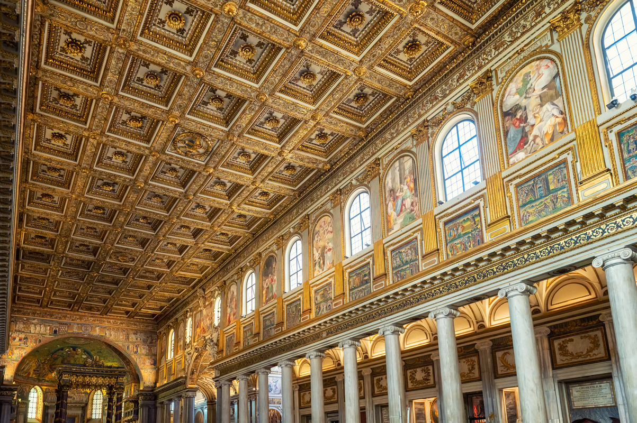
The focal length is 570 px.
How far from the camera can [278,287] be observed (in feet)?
78.0

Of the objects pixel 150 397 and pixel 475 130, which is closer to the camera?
pixel 475 130

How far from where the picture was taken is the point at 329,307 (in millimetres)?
19719

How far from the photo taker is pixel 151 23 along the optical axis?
14.0m

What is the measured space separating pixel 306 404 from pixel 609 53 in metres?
20.1

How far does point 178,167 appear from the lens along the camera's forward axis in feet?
69.8

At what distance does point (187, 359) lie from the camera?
33344 mm

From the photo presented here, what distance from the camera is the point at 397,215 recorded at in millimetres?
17109

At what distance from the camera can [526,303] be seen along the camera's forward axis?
12516 millimetres

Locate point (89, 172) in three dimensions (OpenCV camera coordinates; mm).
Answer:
(-8408, -1427, 20750)

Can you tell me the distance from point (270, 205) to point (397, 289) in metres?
9.82

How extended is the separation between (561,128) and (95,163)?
15.5 metres

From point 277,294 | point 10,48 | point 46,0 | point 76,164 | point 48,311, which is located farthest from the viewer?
point 48,311

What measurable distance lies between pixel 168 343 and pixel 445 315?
27969 mm

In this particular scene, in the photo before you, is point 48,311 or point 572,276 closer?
point 572,276

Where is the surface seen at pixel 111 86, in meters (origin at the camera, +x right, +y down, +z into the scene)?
(-5.89, -3.56, 16.09)

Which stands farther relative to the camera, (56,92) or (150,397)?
(150,397)

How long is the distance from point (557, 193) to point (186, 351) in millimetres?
26750

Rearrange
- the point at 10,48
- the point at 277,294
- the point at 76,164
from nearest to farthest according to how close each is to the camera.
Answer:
the point at 10,48 → the point at 76,164 → the point at 277,294

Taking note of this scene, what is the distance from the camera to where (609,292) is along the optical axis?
35.4 feet

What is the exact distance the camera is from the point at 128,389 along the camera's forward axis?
4025 cm

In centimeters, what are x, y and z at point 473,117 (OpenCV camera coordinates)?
(408, -248, 1495)

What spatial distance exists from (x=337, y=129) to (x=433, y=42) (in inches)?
184
